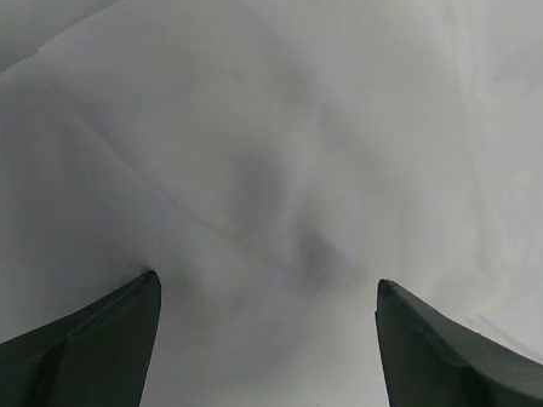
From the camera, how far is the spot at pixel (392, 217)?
Its depth is about 7.5 inches.
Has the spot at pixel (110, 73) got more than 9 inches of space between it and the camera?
No.
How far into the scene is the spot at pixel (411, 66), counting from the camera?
It's roughly 6.6 inches from the lens.
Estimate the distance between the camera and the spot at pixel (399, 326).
Roughly 4.6 inches.
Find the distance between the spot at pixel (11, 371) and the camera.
2.9 inches from the camera.
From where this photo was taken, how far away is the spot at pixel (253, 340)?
7.2 inches.
